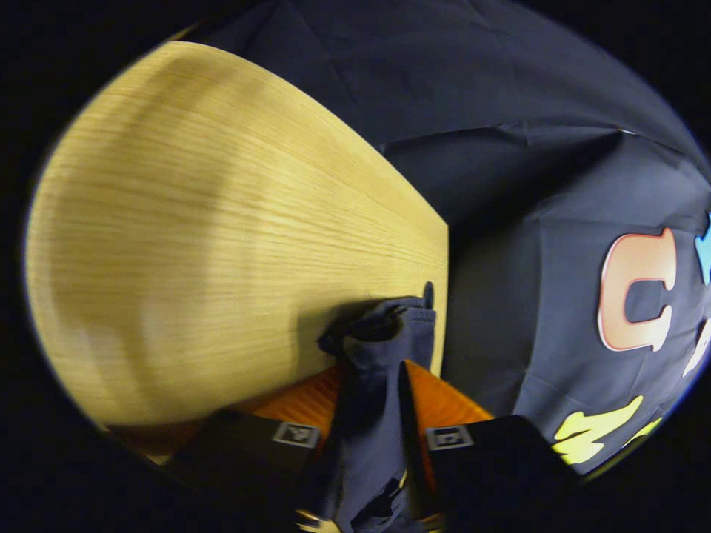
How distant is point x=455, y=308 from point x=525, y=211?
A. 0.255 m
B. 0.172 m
A
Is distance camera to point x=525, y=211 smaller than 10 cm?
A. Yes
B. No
B
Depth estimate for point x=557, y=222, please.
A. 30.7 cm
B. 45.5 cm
A
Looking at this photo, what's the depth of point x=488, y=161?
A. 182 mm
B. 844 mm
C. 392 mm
C
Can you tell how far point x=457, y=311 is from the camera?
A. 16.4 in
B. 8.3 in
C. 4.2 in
A
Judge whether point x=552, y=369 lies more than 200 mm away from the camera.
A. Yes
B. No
A
